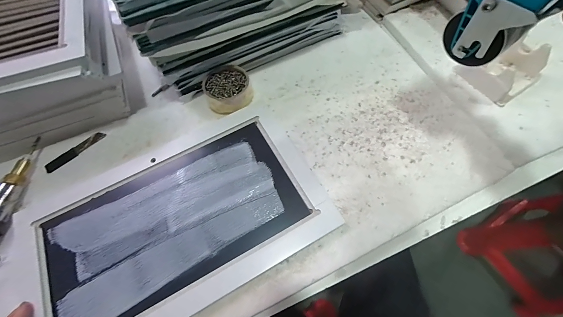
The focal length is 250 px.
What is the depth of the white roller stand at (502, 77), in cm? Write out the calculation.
Endpoints: (462, 78), (550, 45)
Physical size ≈ 17.0 cm
Apparent size = √((550 - 462)² + (78 - 45)²) = 94 px
Distance = focal length × physical size / apparent size = 250 × 17.0 / 94 = 45.2 cm
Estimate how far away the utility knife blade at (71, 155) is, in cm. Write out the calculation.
Endpoints: (46, 170), (104, 133)
Physical size ≈ 12.0 cm
Apparent size = √((104 - 46)² + (170 - 133)²) = 69 px
Distance = focal length × physical size / apparent size = 250 × 12.0 / 69 = 43.5 cm
